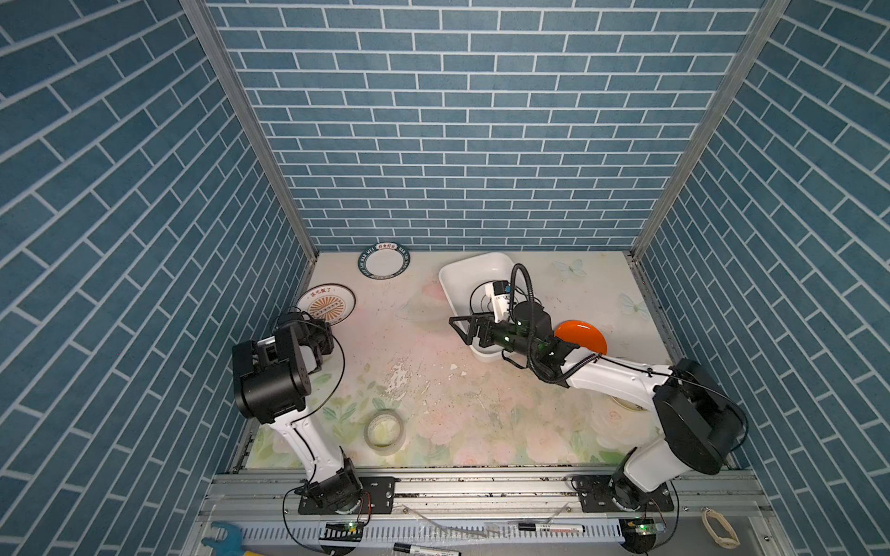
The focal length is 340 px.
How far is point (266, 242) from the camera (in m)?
1.002
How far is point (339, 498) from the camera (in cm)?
68.6
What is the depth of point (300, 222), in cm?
116.7
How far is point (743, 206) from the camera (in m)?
0.807
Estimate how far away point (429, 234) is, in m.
1.238
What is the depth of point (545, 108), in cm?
89.6
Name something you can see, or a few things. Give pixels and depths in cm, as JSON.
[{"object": "front aluminium base rail", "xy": [496, 512], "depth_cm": 74.1}]
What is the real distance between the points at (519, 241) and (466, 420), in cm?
67.1
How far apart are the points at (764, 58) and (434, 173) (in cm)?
83.4
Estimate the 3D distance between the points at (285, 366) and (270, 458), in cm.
43.7
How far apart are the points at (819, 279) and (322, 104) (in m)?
1.155
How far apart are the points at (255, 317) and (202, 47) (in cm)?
64.5
